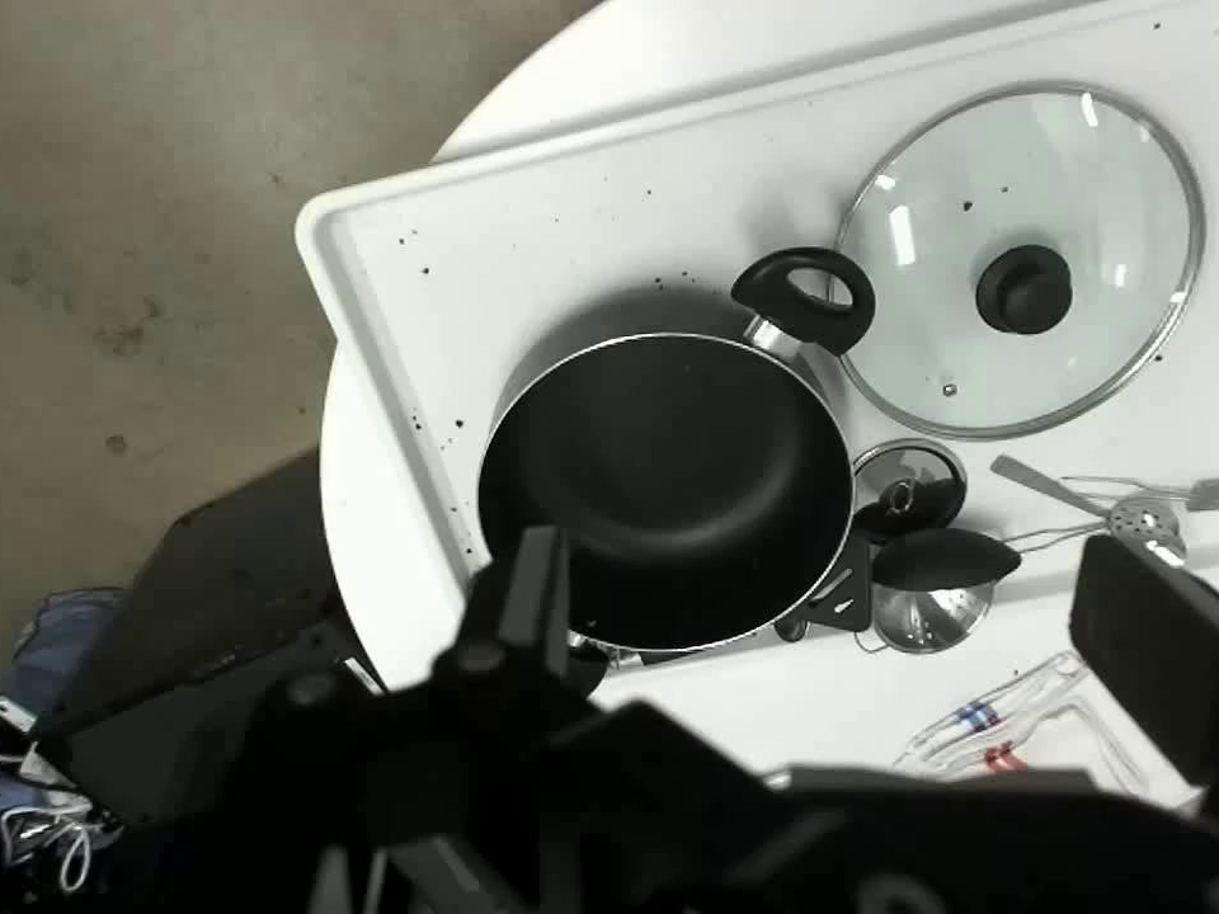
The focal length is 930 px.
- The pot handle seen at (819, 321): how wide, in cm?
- Around 7.7 centimeters, I'd say.
